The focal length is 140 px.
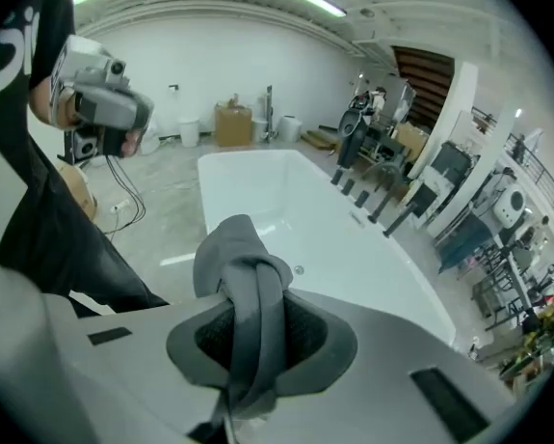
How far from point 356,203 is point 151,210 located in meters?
1.59

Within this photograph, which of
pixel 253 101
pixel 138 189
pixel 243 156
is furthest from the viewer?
pixel 253 101

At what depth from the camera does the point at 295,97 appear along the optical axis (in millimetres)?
2715

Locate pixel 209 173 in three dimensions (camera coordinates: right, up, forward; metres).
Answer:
(-0.422, 0.305, 0.823)

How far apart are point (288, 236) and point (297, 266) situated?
23.8 cm

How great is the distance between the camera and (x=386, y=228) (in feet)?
5.12

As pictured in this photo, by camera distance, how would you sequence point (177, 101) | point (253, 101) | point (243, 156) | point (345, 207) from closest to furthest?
point (345, 207) → point (243, 156) → point (177, 101) → point (253, 101)

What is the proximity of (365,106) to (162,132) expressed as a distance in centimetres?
346.8

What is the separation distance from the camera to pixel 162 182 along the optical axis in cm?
131.1

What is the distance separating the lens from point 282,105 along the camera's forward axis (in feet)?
9.04

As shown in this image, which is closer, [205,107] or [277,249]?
[277,249]

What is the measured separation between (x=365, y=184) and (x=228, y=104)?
273.5cm

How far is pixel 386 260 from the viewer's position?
0.56 meters

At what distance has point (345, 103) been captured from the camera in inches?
126.92

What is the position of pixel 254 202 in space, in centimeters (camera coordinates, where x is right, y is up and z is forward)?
(-16.4, 14.7, 105.4)

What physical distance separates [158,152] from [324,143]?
3.35m

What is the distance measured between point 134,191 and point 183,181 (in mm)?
579

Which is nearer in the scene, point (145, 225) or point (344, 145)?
point (145, 225)

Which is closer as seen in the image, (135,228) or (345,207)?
(345,207)

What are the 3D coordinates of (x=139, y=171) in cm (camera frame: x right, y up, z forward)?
(-181.0, 65.6, 137.2)

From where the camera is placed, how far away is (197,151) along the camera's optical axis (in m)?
1.93

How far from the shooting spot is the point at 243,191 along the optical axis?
0.98 m

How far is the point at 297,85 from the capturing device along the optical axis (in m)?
2.50
